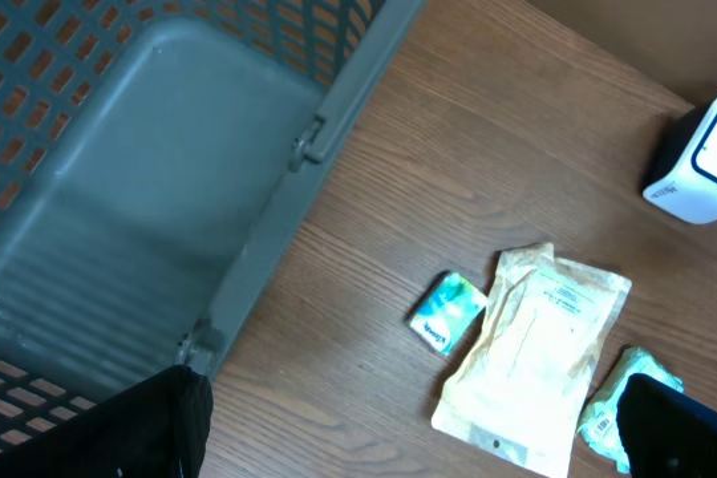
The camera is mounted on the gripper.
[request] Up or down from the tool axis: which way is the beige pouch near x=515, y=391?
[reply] down
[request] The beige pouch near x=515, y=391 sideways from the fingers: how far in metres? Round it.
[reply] right: 0.11 m
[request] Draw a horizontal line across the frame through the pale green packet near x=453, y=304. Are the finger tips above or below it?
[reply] below
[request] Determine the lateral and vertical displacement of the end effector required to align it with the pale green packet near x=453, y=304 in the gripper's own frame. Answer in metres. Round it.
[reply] right: 0.04 m; down: 0.18 m
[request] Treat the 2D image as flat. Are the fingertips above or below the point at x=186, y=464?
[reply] above
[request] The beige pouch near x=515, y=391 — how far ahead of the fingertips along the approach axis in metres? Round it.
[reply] ~0.25 m
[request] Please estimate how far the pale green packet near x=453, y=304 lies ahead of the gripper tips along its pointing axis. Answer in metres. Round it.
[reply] ~0.30 m
